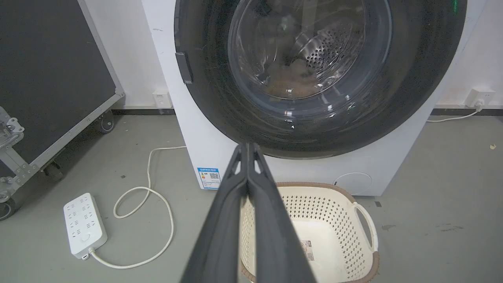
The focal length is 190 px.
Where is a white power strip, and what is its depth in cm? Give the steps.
Position in the image: (88, 237)
Edge pixels: (67, 232), (101, 220)
Apparent size = sqrt((101 - 67)^2 + (232 - 220)^2) = 36 px
Physical size: about 10.9 cm
Depth = focal length * physical size / apparent size = 190 * 10.9 / 36 = 57.5 cm
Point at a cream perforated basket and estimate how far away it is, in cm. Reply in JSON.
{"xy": [322, 206], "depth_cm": 56.3}
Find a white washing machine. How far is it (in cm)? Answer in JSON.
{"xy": [308, 77], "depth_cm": 43.1}
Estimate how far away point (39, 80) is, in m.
0.662
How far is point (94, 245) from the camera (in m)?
0.562
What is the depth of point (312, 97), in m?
0.455
